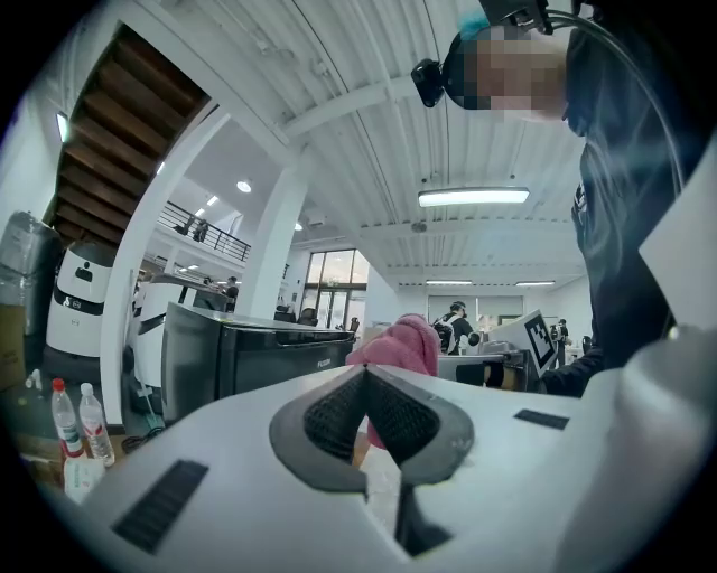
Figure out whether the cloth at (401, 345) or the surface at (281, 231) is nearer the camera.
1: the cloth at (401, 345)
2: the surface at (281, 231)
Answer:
1
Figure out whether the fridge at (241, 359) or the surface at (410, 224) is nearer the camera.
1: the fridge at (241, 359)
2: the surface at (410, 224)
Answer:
1
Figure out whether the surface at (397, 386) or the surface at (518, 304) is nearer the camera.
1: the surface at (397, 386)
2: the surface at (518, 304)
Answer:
1
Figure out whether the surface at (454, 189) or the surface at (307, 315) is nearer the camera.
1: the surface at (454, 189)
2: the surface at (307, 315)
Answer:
1
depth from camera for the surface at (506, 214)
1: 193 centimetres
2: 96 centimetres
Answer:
1
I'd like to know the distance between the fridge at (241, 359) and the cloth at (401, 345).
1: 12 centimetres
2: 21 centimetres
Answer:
2
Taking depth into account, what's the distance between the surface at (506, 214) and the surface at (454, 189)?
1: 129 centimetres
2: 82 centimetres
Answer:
1
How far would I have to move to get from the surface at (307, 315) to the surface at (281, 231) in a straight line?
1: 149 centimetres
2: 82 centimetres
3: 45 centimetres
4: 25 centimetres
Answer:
1
